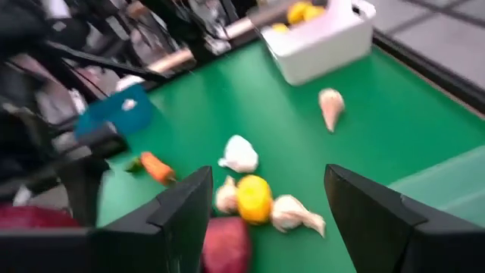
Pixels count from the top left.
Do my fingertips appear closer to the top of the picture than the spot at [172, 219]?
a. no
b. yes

b

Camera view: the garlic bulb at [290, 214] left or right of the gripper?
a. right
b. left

a

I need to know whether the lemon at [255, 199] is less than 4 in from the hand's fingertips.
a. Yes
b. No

b

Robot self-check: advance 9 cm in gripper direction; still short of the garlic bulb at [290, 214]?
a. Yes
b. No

a

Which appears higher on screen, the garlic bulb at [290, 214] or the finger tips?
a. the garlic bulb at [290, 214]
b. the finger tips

b

